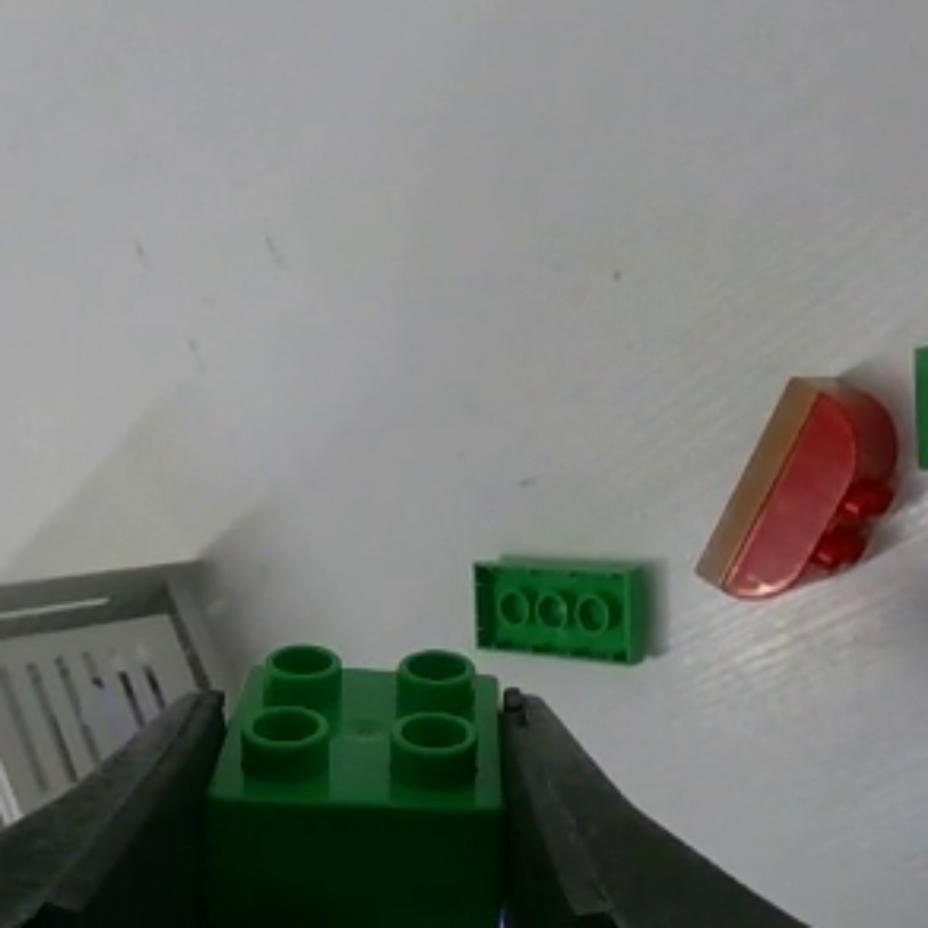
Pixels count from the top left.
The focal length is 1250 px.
To crop the red curved brick @ (802, 489) out of this picture while leaving the thin green brick @ (565, 609) in, which edge, right or left, should the crop come from? right
Which way should the wrist camera pan, left or right, to push the red curved brick @ (802, 489) out of the image soonest? left
Leave the rightmost of the two items and take the other. Which one gets taken, the thin green brick @ (565, 609) or the green square plastic brick @ (353, 787)? the green square plastic brick
If the red curved brick @ (802, 489) and the green square plastic brick @ (353, 787) were lined up directly in front of the lens without changing how far each is from it, which would be at least partly hidden, the red curved brick @ (802, 489) or the green square plastic brick @ (353, 787)? the red curved brick
